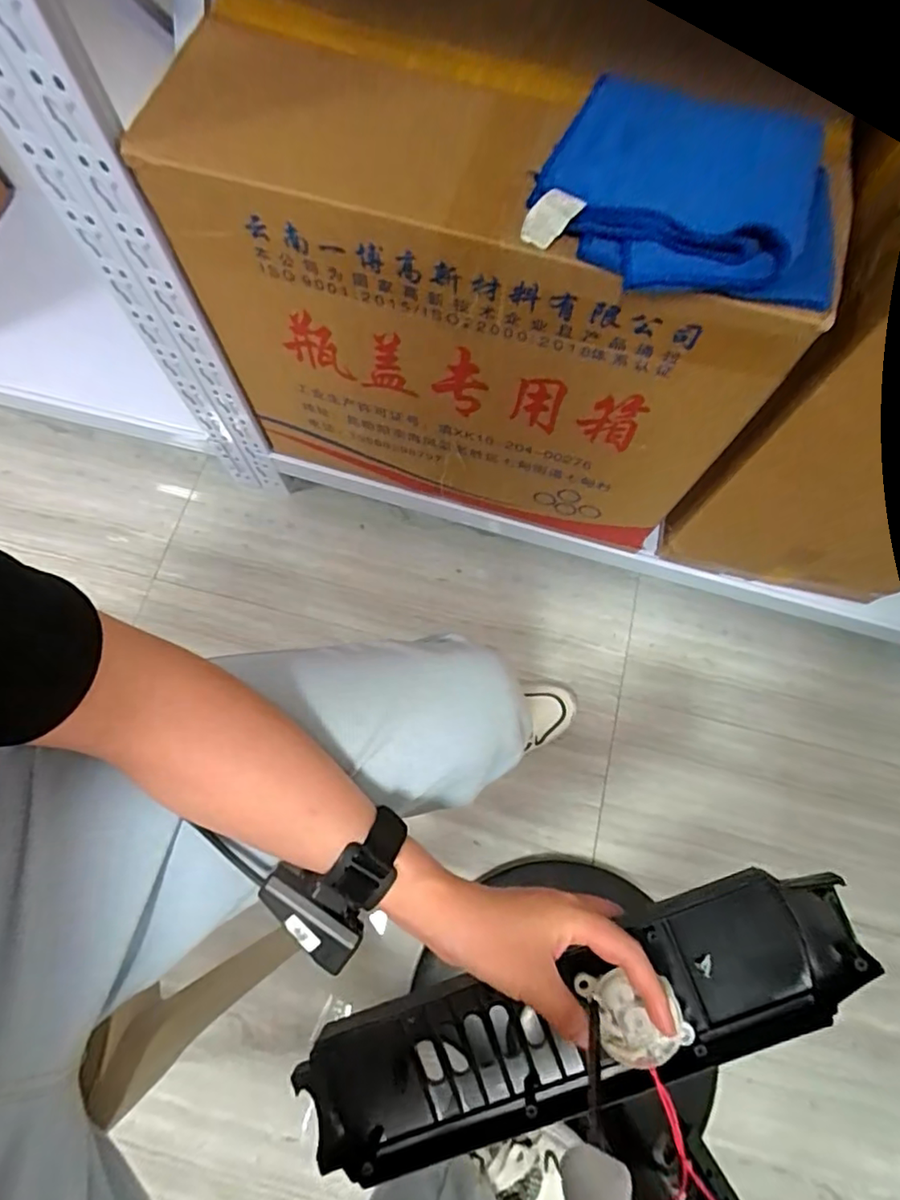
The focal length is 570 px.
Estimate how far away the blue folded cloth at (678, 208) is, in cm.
45.1
